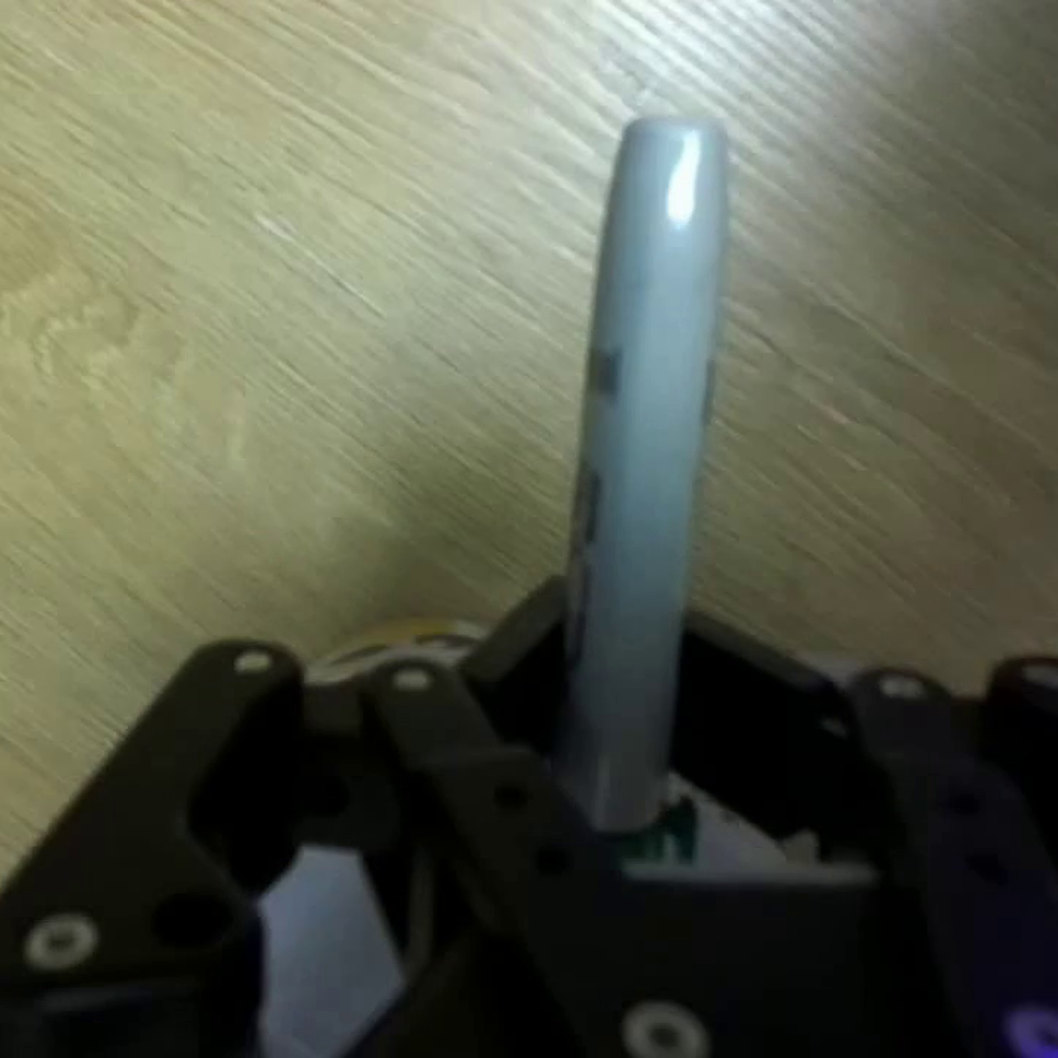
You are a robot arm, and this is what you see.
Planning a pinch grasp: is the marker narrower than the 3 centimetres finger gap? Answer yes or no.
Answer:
yes
